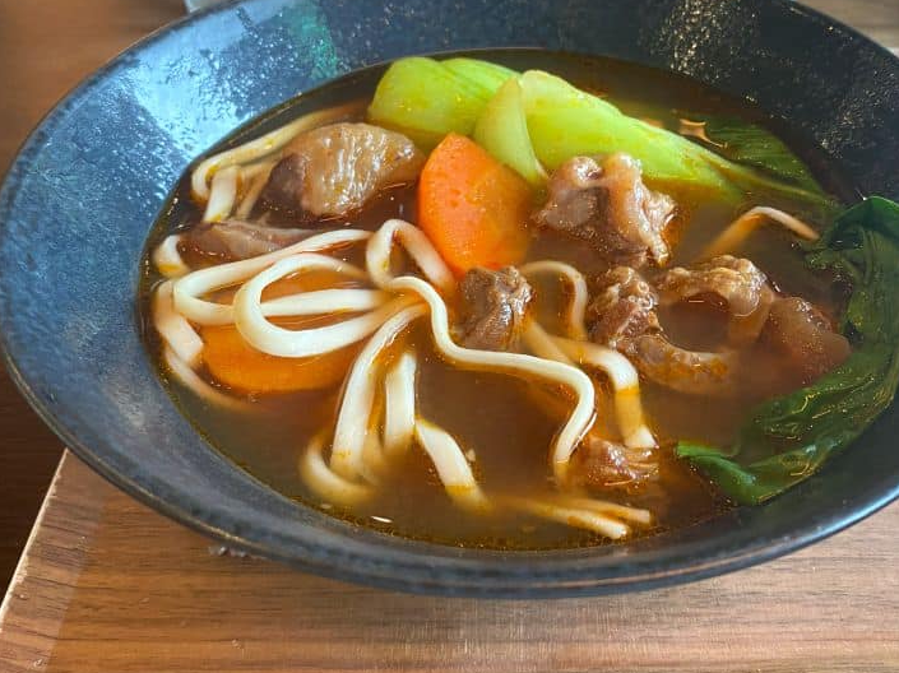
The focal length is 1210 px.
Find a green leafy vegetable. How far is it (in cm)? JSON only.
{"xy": [583, 130], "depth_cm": 32.0}
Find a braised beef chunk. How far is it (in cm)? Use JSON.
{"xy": [338, 170], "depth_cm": 30.7}
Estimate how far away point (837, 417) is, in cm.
25.3
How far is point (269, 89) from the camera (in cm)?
32.9
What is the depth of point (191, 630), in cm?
23.1
